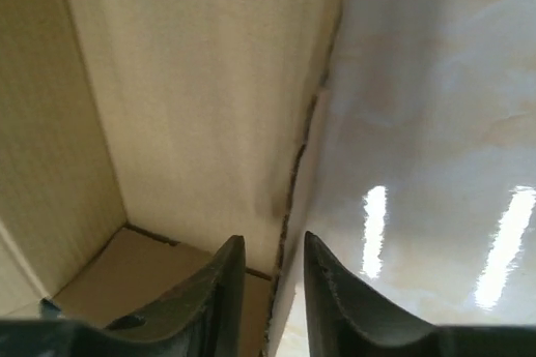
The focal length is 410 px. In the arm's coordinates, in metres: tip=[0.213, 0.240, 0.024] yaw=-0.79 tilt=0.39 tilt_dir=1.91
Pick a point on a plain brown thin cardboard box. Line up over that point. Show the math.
Plain brown thin cardboard box: pixel (138, 75)
Spot straight below the gripper: (280, 230)
Gap right in the picture ≈ -0.053 m
Gap up in the picture ≈ 0.052 m
Picture right, in the arm's axes = (cos(yaw), sin(yaw)) = (cos(-0.79), sin(-0.79)) = (0.704, -0.710)
Picture up, in the arm's axes = (-sin(yaw), cos(yaw)) = (0.710, 0.704)
Move = gap right × picture right + gap up × picture up = -0.053 × (0.704, -0.710) + 0.052 × (0.710, 0.704) = (0.000, 0.074) m
New position = tip + move = (0.213, 0.240) + (0.000, 0.074) = (0.213, 0.314) m
Distance to move = √(0.000² + 0.074²) = 0.074 m
Lined up before the move (within 0.02 m)? 0.074 ≥ 0.02, so no
